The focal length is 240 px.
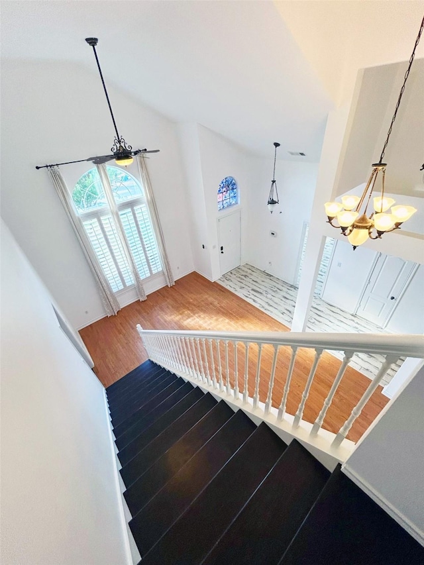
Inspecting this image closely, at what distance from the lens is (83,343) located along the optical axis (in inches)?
202

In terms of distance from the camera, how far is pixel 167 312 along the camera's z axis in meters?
6.20

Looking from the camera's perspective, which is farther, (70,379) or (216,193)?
(216,193)

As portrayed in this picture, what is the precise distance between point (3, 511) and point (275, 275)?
7052 millimetres

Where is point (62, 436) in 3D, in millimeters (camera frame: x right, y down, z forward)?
(-804, 831, 1308)

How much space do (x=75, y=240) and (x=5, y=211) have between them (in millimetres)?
1226

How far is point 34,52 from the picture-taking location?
3453mm

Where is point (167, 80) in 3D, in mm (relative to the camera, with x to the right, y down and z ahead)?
(-700, -3163, 3805)

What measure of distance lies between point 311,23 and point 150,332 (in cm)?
399

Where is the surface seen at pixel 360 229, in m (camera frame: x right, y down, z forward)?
(1.51, -0.54, 2.48)

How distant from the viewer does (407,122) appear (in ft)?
10.4

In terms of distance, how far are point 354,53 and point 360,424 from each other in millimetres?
4604

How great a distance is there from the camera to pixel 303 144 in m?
4.28

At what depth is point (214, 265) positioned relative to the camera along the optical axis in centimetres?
704

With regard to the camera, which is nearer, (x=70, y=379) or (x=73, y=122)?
(x=70, y=379)

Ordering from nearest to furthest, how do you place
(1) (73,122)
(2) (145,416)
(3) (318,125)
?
(2) (145,416), (3) (318,125), (1) (73,122)

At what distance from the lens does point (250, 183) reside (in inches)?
265

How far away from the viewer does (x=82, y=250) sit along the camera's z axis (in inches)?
209

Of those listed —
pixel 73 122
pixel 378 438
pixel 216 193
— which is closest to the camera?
pixel 378 438

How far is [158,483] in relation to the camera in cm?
178

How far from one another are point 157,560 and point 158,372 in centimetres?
324

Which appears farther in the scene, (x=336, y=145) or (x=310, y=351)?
(x=310, y=351)

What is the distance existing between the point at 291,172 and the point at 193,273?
3846mm
